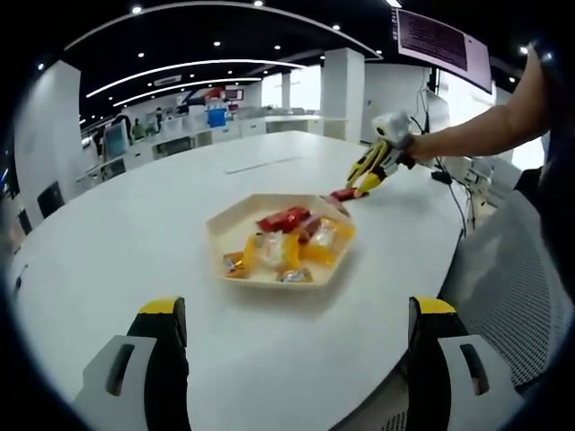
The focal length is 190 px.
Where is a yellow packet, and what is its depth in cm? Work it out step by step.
Pixel: (332, 235)
Opposite edges: (313, 234), (339, 252)
Span in pixels = √((339 − 313)² + (252 − 234)²) = 32 px
True span ≈ 4.1 cm
Depth = focal length × true span ÷ span in pixels = 190 × 4.1 ÷ 32 = 24.3 cm
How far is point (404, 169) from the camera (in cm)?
63.1
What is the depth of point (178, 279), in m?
0.21
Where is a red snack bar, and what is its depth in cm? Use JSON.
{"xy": [286, 220], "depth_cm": 29.0}
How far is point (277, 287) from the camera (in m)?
0.20
